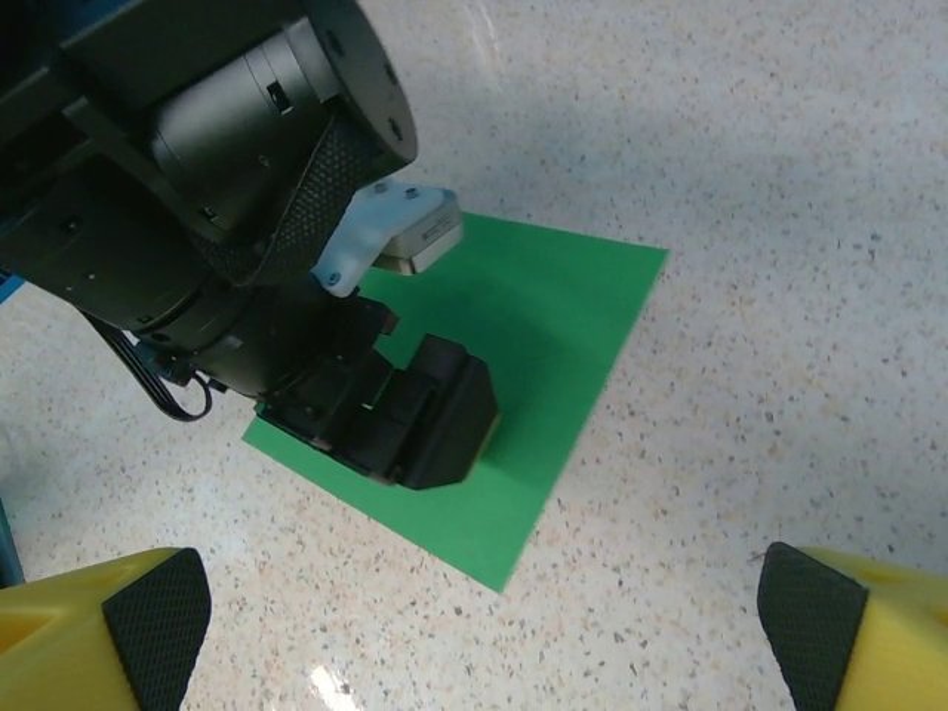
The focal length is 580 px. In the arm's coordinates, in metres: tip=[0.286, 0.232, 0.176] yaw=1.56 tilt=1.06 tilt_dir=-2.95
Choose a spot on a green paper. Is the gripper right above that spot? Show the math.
Green paper: at (541, 302)
Going straight down, the gripper lands at: (631, 664)
Offset right in the image ≈ -0.023 m
Offset up in the image ≈ 0.181 m
Image right, in the arm's axes = (cos(yaw), sin(yaw)) = (cos(1.56), sin(1.56)) = (0.011, 1.000)
Image up, in the arm's axes = (-sin(yaw), cos(yaw)) = (-1.000, 0.011)
Move = offset right × image right + offset up × image up = -0.023 × (0.011, 1.000) + 0.181 × (-1.000, 0.011) = (-0.181, -0.021) m
Target = tip + move = (0.286, 0.232) + (-0.181, -0.021) = (0.105, 0.211) m
Length of the move = √((-0.181)² + (-0.021)²) = 0.182 m
Lined up (within 0.02 m)? 0.182 ≥ 0.02, so no
